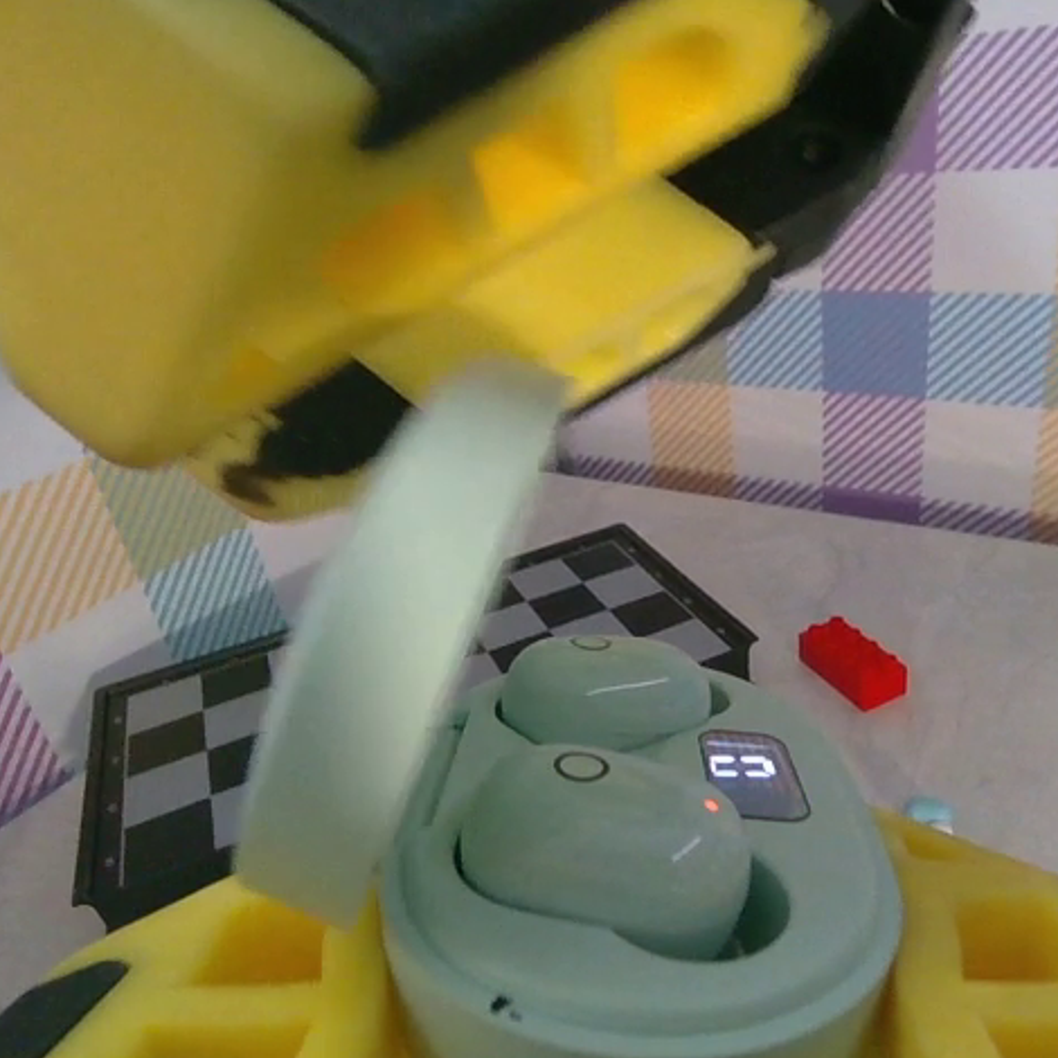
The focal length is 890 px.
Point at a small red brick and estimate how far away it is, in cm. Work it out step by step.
Pixel: (856, 660)
Opposite edges: (809, 625), (897, 699)
Size in the image = sqrt((897 - 809)^2 + (699 - 625)^2) = 115 px
Actual size: about 6.7 cm
Distance = focal length * actual size / size in the image = 890 * 6.7 / 115 = 51.9 cm
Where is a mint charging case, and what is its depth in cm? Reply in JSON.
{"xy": [647, 980], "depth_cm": 5.2}
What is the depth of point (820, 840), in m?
0.065
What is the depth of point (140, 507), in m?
0.568
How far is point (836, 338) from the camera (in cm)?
74.0
